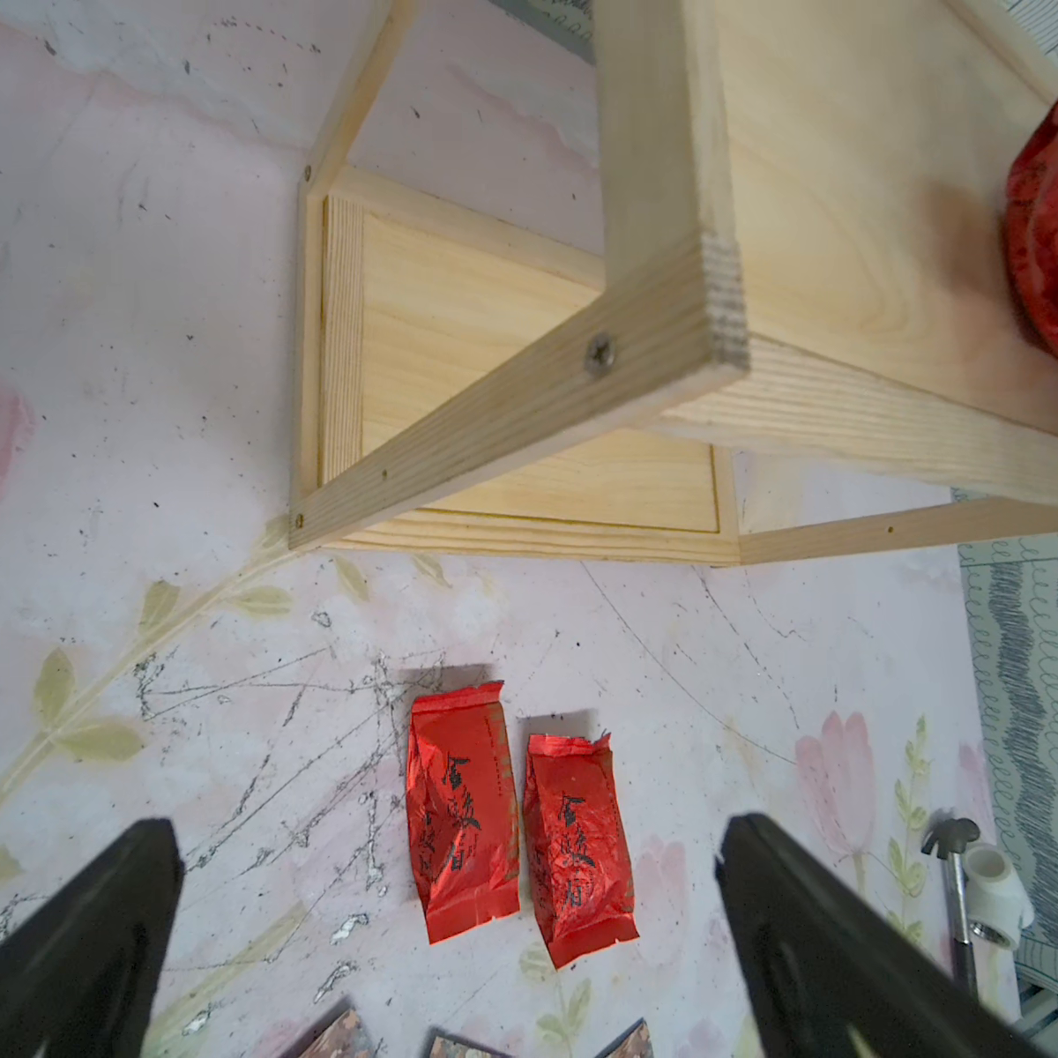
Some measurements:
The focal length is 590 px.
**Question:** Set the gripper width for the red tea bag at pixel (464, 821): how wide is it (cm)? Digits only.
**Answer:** 5.3

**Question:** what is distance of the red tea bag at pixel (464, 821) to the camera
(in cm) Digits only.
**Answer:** 27.5

